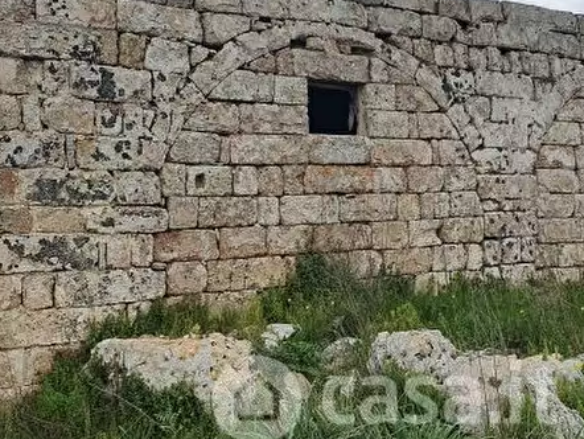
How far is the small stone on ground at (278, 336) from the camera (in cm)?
669.9
